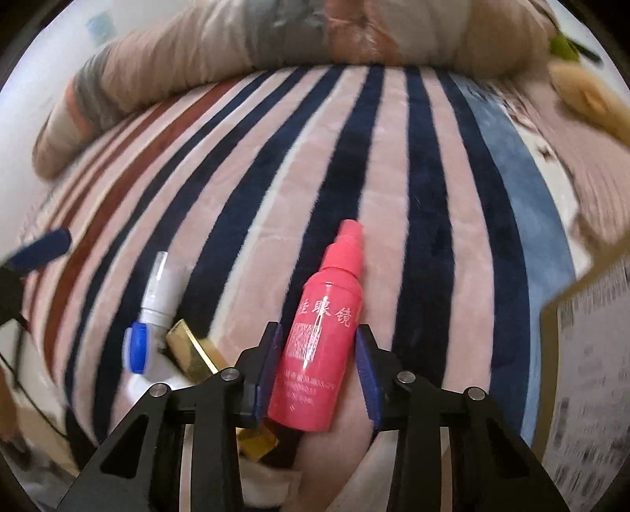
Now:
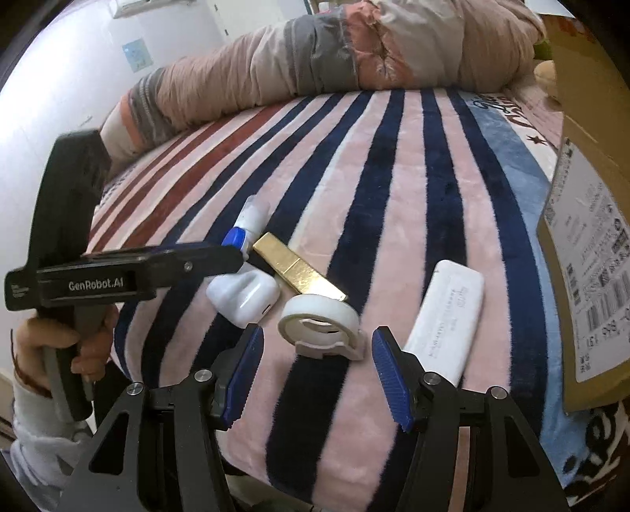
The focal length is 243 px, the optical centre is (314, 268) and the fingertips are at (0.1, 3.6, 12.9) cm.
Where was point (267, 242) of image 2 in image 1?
[180, 339]
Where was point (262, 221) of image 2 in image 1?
[177, 291]
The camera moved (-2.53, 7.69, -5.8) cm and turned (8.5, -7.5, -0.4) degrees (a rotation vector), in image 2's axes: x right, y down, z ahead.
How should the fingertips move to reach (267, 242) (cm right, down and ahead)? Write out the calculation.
Match in image 1: (180, 339)
Lens distortion: significant, but it mostly cancels in the depth
Without the rotation = (180, 339) rotated by (-8.5, 7.5, 0.4) degrees = (212, 374)
Disparity in y = 374 - 242 = 132 px
Pixels from centre = 374 - 268 = 106 px
Depth = (focal length × move down - pixels from centre × move ahead) / disparity = (243 × 7.69 - 106 × (-5.8)) / 132 = (1868.67 - (-614.8)) / 132 = 2483.47 / 132 = 18.8 cm
Right of the camera = (x - centre x) × depth / focal length = (267 - 314) × 18.8 / 243 = -3.6 cm
Down from the camera = (y - centre y) × depth / focal length = (242 - 268) × 18.8 / 243 = -2.0 cm
From the fingertips = (right, down, depth) - fingertips = (-3.6, -2.0, 18.8) - (0.1, 3.6, 12.9) = (-3.7, -5.6, 5.9) cm
Is that point where the fingertips would close? no
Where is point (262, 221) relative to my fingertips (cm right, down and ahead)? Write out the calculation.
Match in image 1: (177, 291)
Lens distortion: significant, but it mostly cancels in the depth
Without the rotation = (177, 291) rotated by (-8.5, 7.5, 0.4) degrees = (213, 325)
Disparity in y = 325 - 221 = 104 px
Pixels from centre = 325 - 268 = 57 px
Depth = (focal length × move down - pixels from centre × move ahead) / disparity = (243 × 7.69 - 57 × (-5.8)) / 104 = (1868.67 - (-330.6)) / 104 = 2199.27 / 104 = 21.1 cm
Right of the camera ≈ -4.7 cm
Down from the camera ≈ -4.2 cm
From the fingertips = (right, down, depth) - fingertips = (-4.7, -4.2, 21.1) - (0.1, 3.6, 12.9) = (-4.8, -7.8, 8.2) cm
Is that point where the fingertips would close? no
